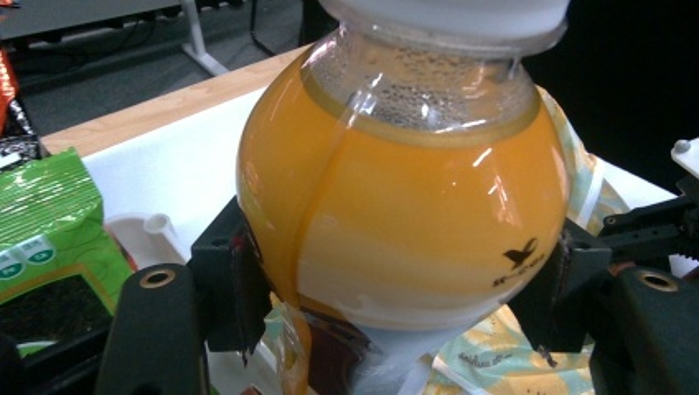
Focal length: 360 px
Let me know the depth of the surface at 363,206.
2.3 in

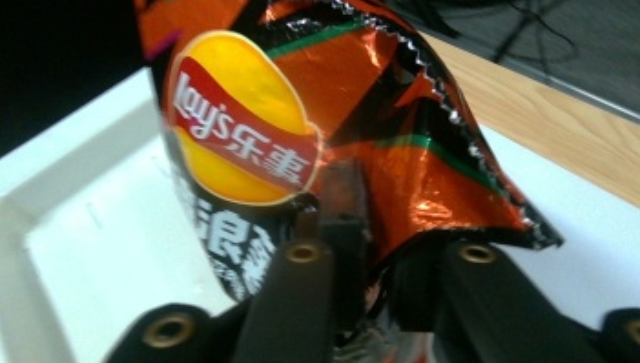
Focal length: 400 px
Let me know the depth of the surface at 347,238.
3.2 in

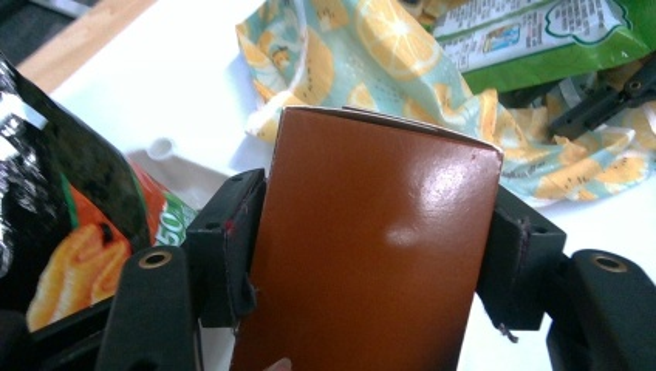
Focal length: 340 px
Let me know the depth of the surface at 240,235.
3.1 in

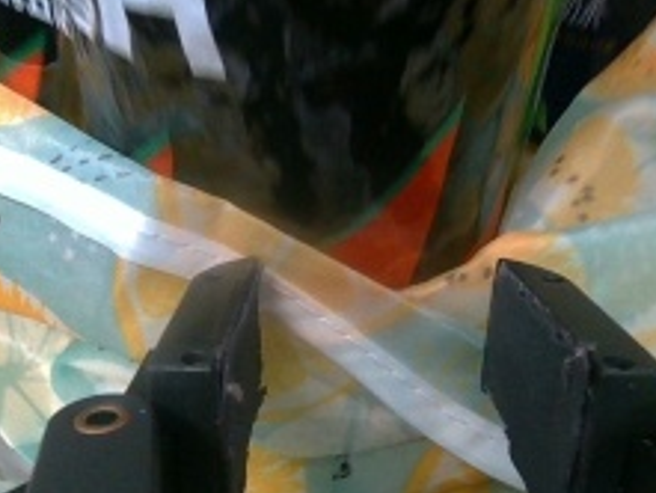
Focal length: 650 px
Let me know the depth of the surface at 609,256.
4.1 in

